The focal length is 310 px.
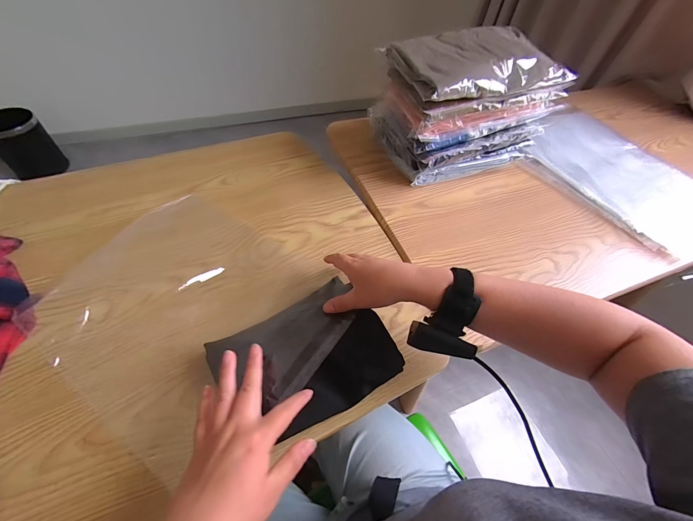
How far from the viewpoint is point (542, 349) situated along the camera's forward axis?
31.3 cm

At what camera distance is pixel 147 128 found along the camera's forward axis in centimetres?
190.7

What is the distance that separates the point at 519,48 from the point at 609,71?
0.891 metres

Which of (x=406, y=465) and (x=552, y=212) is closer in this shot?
(x=406, y=465)

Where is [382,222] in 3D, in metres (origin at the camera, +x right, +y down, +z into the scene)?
(0.066, -0.069, 0.554)

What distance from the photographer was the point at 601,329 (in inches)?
10.76

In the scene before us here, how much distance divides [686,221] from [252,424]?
39.31 inches

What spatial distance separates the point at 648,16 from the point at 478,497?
1.430m

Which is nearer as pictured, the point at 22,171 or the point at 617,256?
the point at 617,256

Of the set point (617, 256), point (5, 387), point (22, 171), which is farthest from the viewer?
point (22, 171)

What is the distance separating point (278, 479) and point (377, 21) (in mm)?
1778

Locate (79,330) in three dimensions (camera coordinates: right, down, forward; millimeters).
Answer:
(-336, 88, 385)

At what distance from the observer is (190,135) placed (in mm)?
2126

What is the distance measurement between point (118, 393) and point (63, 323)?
13.3cm

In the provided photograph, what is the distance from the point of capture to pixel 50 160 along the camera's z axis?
5.414 feet

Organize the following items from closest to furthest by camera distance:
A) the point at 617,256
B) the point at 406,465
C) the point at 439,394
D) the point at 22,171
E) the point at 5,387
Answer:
the point at 5,387 < the point at 406,465 < the point at 617,256 < the point at 439,394 < the point at 22,171

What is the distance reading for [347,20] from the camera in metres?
1.430

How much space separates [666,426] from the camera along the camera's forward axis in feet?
0.682

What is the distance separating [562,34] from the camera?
44.96 inches

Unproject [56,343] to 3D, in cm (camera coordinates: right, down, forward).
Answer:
(-35.6, 10.2, 37.6)

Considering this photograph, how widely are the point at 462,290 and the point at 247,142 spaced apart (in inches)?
21.11

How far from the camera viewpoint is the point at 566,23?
1.121 m

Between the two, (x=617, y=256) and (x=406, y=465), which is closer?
(x=406, y=465)
